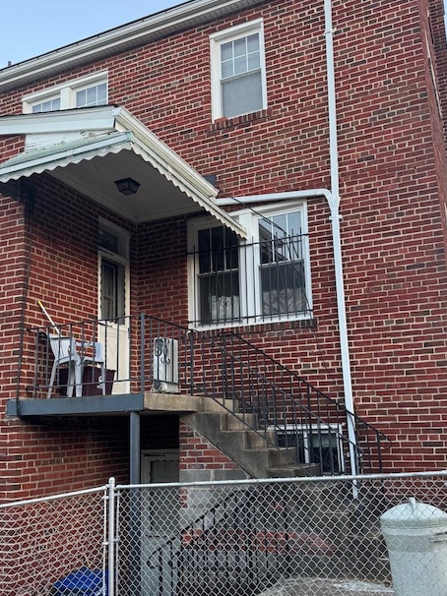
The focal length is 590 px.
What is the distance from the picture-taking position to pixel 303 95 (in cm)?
828

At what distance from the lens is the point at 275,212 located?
8.20m

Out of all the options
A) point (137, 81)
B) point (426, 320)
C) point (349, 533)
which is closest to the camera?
point (349, 533)

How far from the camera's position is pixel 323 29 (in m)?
8.36

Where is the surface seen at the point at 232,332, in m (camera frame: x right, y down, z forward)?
(0.12, 0.47, 7.86)

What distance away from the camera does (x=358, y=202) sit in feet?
24.9

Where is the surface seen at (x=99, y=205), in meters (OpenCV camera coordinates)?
(-1.68, -1.26, 8.14)

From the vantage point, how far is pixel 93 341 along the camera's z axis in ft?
24.0

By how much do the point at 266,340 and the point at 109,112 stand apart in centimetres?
336

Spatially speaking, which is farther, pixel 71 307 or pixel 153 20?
pixel 153 20

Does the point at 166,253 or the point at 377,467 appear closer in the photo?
the point at 377,467

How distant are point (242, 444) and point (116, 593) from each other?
1.87 meters

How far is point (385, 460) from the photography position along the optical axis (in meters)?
6.76

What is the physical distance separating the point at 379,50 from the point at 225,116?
234 centimetres

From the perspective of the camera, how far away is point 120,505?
20.9 feet

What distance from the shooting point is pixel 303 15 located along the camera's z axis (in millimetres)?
8546

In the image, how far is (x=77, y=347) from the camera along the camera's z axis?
22.4 ft

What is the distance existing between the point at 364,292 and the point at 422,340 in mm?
907

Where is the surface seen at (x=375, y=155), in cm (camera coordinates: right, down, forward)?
(193, -180, 764)

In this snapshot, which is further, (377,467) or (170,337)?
(170,337)

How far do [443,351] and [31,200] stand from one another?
510cm

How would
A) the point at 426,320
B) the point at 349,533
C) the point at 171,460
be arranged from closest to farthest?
the point at 349,533 → the point at 426,320 → the point at 171,460

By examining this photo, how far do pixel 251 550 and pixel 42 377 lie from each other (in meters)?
3.14
